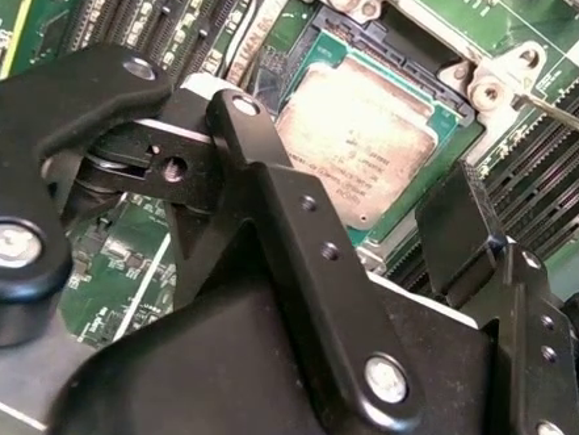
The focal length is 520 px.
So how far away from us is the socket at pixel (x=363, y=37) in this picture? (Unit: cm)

roughly 13.2 cm

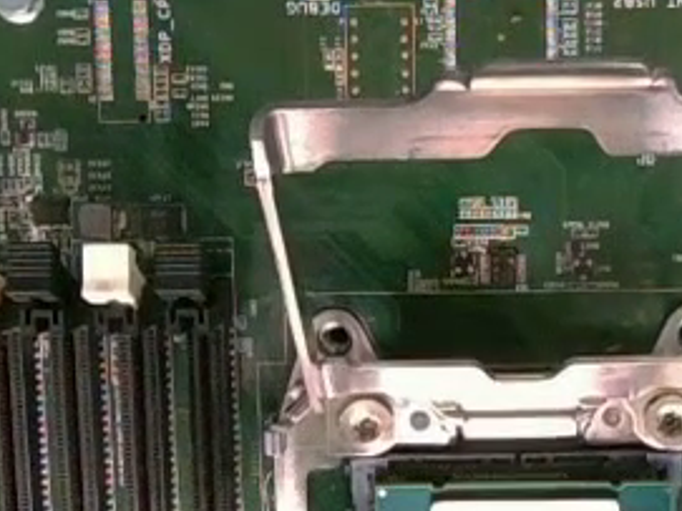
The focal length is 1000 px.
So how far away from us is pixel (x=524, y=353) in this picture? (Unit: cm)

roughly 15.5 cm

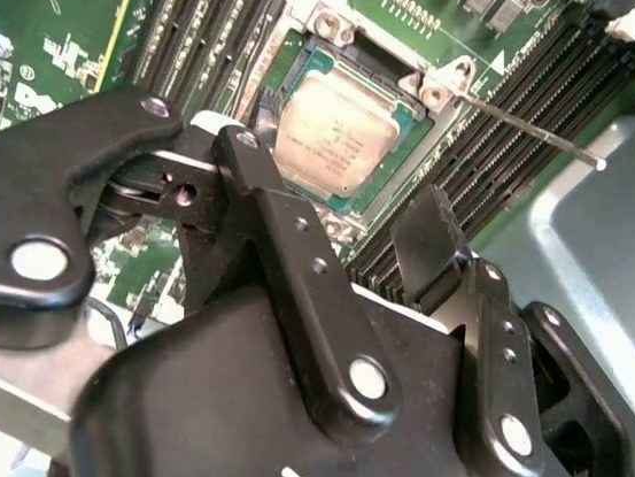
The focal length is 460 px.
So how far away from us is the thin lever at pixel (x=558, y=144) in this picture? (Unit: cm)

roughly 12.0 cm

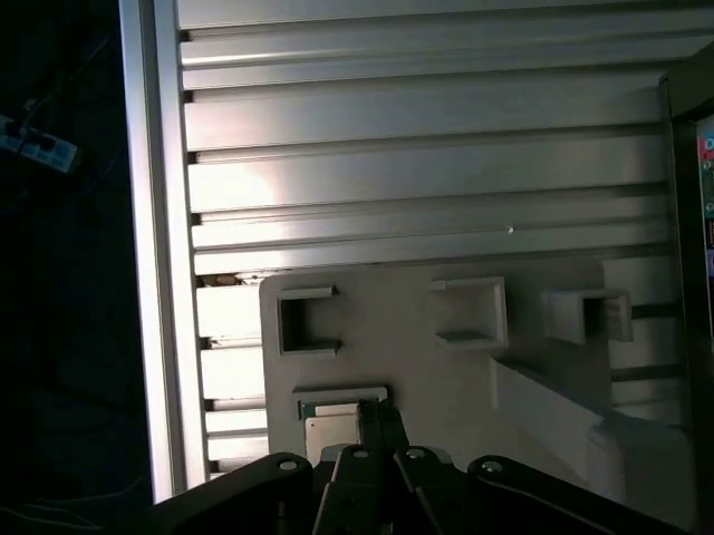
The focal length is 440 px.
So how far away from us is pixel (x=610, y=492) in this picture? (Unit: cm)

roughly 14.0 cm

